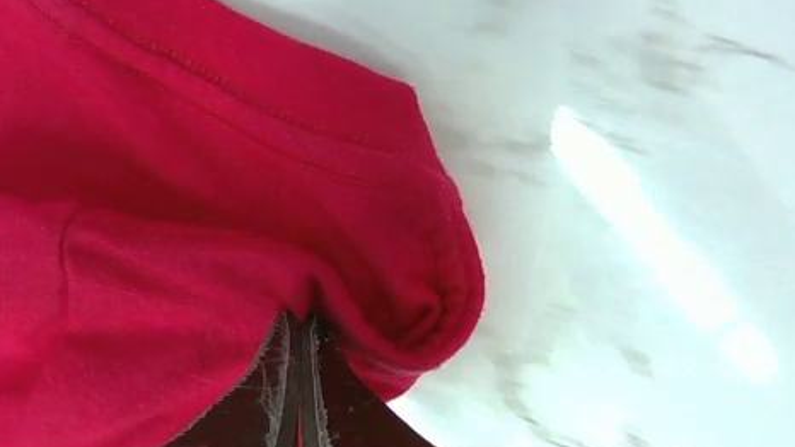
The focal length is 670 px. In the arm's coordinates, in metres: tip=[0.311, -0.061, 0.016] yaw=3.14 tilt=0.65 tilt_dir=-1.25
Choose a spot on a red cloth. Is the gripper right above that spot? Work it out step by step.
Red cloth: at (58, 179)
Where the gripper would land: (308, 326)
Offset right in the picture ≈ -0.060 m
Offset up in the picture ≈ 0.032 m
Picture right, in the arm's axes = (cos(yaw), sin(yaw)) = (cos(3.14), sin(3.14)) = (-1.000, 0.002)
Picture up, in the arm's axes = (-sin(yaw), cos(yaw)) = (-0.002, -1.000)
Move = offset right × picture right + offset up × picture up = -0.060 × (-1.000, 0.002) + 0.032 × (-0.002, -1.000) = (0.060, -0.032) m
Goal = tip + move = (0.311, -0.061) + (0.060, -0.032) = (0.371, -0.093) m
Length of the move = √(0.060² + (-0.032)²) = 0.068 m
Lined up (within 0.02 m)? 0.068 ≥ 0.02, so no
